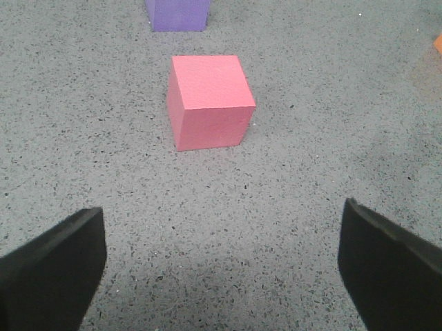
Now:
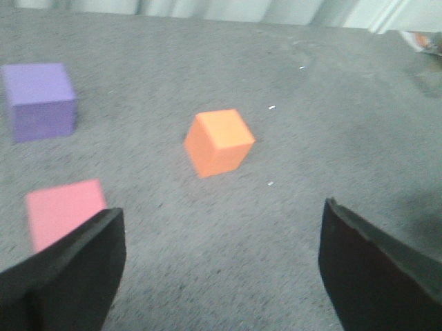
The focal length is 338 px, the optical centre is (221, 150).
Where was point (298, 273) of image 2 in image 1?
out of view
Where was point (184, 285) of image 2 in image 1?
[316, 184]
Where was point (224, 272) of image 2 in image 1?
[361, 181]
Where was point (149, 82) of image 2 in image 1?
out of view
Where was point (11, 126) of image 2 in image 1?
[151, 13]
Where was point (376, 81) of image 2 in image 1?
out of view
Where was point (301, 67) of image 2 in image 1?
out of view
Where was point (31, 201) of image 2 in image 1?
[177, 63]
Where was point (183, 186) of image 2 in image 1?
[314, 92]
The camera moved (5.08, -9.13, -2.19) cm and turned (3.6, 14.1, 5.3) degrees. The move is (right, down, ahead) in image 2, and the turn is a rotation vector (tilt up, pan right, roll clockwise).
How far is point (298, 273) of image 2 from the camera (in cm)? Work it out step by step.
Match in image 1: out of view, so can't triangulate
Depth ≈ 40.1 cm
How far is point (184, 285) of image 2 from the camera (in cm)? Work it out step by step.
Match in image 1: (316, 184)
Lens distortion: small
With the camera's turn undone = (316, 184) rotated by (-3.6, -14.1, -5.3) degrees = (234, 199)
Shift in y = 199 − 285 = -86 px
Pixels from centre = 199 − 150 = 49 px
Depth = (focal length × move down − pixels from centre × move ahead) / shift = (338 × (-9.13) − 49 × (-2.19)) / (-86) = (-3085.94 − (-107.31)) / (-86) = -2978.63 / (-86) = 34.6 cm
